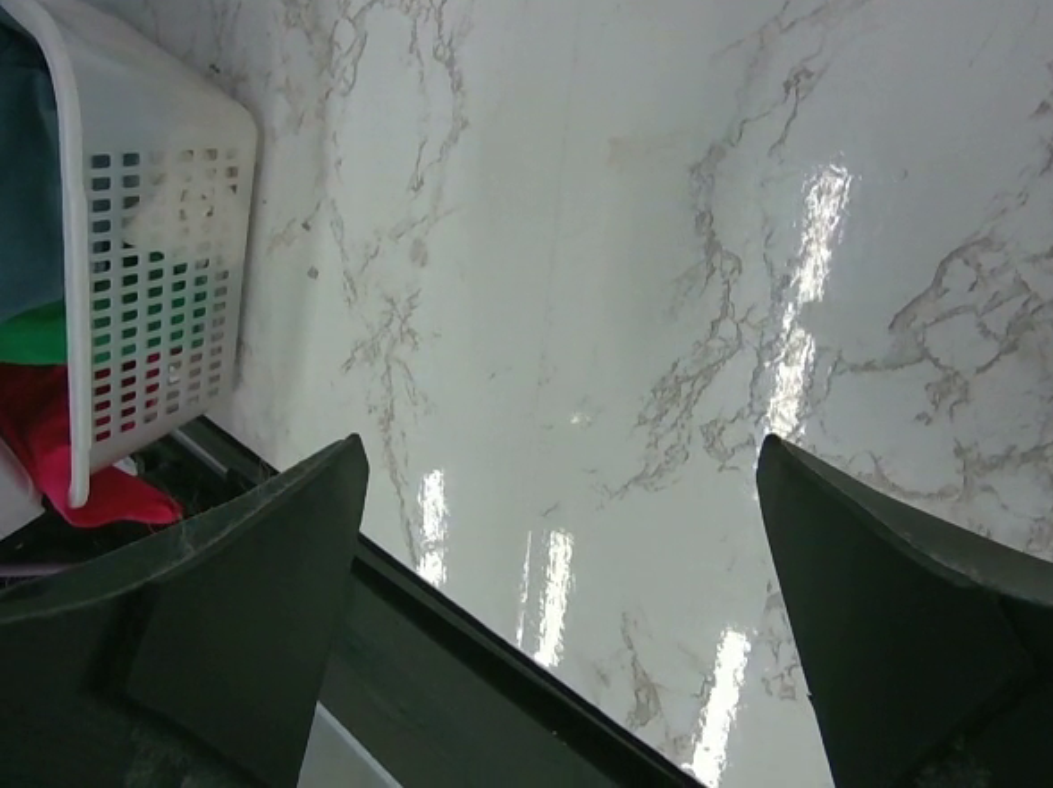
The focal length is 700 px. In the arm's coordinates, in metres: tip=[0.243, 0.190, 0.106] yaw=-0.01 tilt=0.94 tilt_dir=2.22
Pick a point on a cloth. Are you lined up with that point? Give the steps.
Cloth: pixel (33, 394)
Where the gripper would land if lowered vertically: (758, 385)
Error right in the image ≈ -0.407 m
Error up in the image ≈ -0.040 m
Image right, in the arm's axes = (cos(yaw), sin(yaw)) = (cos(-0.01), sin(-0.01)) = (1.000, -0.010)
Image up, in the arm's axes = (-sin(yaw), cos(yaw)) = (0.010, 1.000)
Move = error right × image right + error up × image up = -0.407 × (1.000, -0.010) + (-0.040) × (0.010, 1.000) = (-0.407, -0.036) m
New position = tip + move = (0.243, 0.190) + (-0.407, -0.036) = (-0.164, 0.154) m
Length of the move = √((-0.407)² + (-0.036)²) = 0.409 m
Lined up (within 0.02 m)? 0.409 ≥ 0.02, so no
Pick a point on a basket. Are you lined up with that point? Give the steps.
Basket: pixel (156, 145)
Where the gripper would land if lowered vertically: (758, 385)
Error right in the image ≈ -0.272 m
Error up in the image ≈ 0.092 m
Image right, in the arm's axes = (cos(yaw), sin(yaw)) = (cos(-0.01), sin(-0.01)) = (1.000, -0.010)
Image up, in the arm's axes = (-sin(yaw), cos(yaw)) = (0.010, 1.000)
Move = error right × image right + error up × image up = -0.272 × (1.000, -0.010) + 0.092 × (0.010, 1.000) = (-0.271, 0.095) m
New position = tip + move = (0.243, 0.190) + (-0.271, 0.095) = (-0.028, 0.285) m
Length of the move = √((-0.271)² + 0.095²) = 0.287 m
Lined up (within 0.02 m)? 0.287 ≥ 0.02, so no
